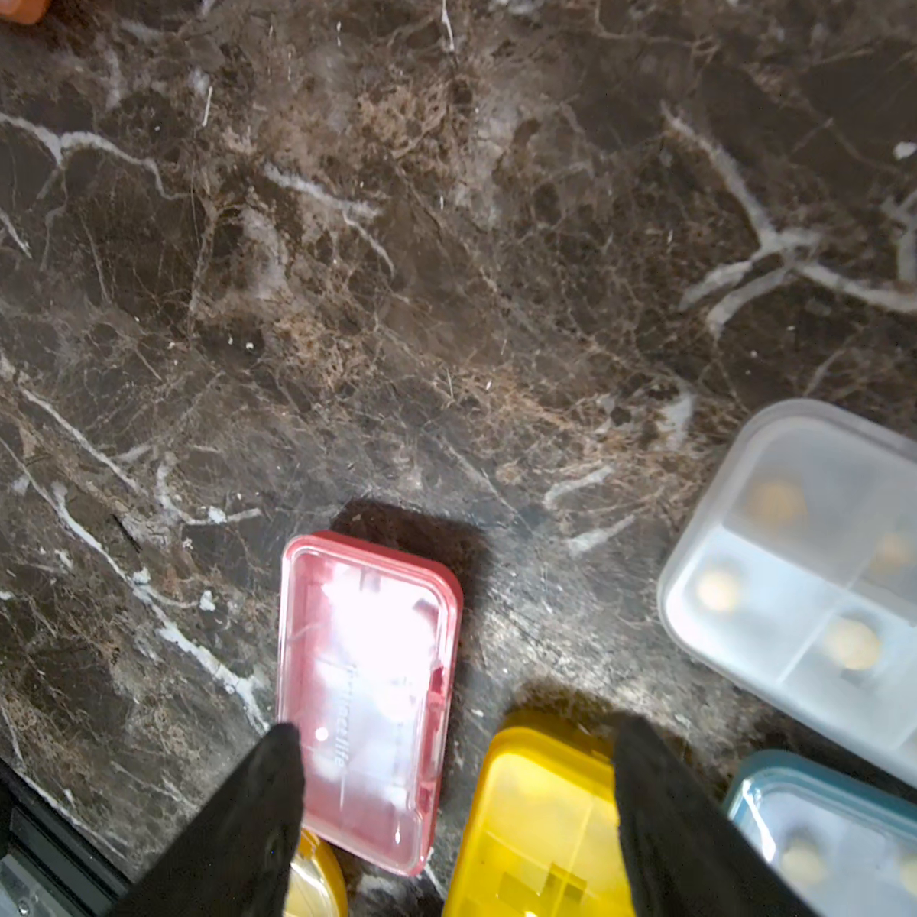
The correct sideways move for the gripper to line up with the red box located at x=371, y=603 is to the left.
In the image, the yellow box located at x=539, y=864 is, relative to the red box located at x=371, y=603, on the right.
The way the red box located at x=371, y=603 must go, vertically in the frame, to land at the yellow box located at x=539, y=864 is down.
